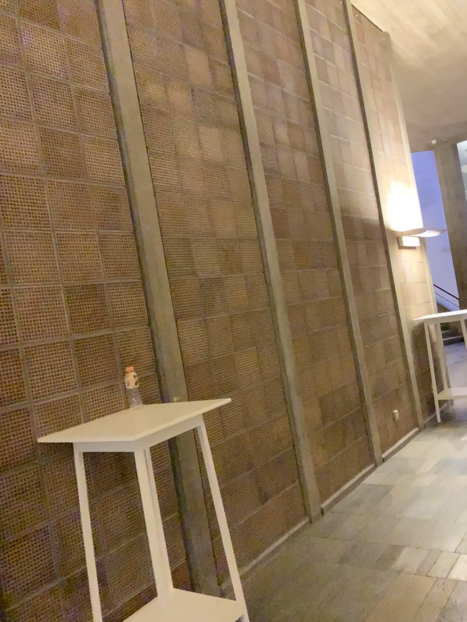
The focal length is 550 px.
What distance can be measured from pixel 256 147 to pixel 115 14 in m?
1.42

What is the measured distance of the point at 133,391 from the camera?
9.03 feet

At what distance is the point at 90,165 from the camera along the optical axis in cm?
278

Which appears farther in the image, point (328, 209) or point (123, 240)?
point (328, 209)

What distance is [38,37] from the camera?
8.57 ft

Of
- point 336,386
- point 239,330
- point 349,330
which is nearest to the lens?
point 239,330

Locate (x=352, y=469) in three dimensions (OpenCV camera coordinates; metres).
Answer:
(1.00, 1.33, 4.64)

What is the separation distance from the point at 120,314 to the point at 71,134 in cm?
93

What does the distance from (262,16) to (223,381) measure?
3033 mm

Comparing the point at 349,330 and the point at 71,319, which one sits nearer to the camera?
the point at 71,319

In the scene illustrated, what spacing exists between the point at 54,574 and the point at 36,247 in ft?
4.61

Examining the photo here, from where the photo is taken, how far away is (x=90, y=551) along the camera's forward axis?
2.36 meters

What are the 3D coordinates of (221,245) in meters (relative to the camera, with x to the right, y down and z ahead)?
(-0.08, -0.43, 3.59)

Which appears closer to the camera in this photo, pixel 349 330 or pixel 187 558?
pixel 187 558

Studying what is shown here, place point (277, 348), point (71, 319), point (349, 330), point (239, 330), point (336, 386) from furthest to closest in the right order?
1. point (349, 330)
2. point (336, 386)
3. point (277, 348)
4. point (239, 330)
5. point (71, 319)

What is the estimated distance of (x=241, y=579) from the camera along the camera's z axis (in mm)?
3202

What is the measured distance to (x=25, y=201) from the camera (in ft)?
8.01

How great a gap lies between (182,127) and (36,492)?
90.6 inches

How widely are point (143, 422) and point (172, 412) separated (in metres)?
0.16

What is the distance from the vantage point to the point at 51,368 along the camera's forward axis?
2.43 m

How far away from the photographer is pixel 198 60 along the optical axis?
3655mm

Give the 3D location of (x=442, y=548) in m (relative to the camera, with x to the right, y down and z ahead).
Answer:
(1.22, 1.39, 3.24)

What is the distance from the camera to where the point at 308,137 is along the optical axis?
485 cm
